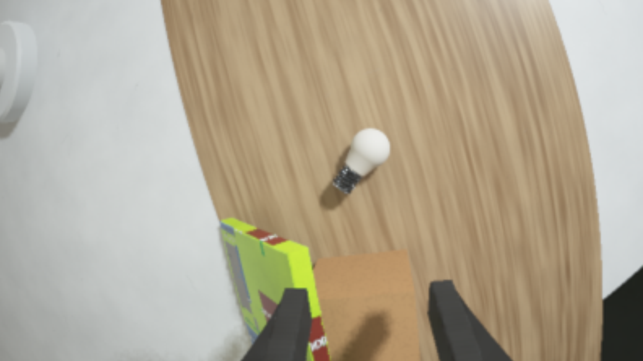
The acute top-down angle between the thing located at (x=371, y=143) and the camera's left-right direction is 54°.
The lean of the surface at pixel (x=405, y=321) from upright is 90°.
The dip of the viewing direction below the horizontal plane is 77°.
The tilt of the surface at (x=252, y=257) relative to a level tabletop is 47°.
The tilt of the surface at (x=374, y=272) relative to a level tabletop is 90°.
